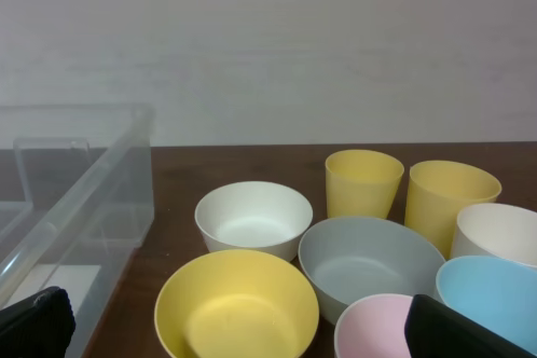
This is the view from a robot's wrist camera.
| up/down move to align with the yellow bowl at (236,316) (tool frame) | down: 14.7 centimeters |
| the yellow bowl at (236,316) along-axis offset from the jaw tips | 15.4 centimeters |
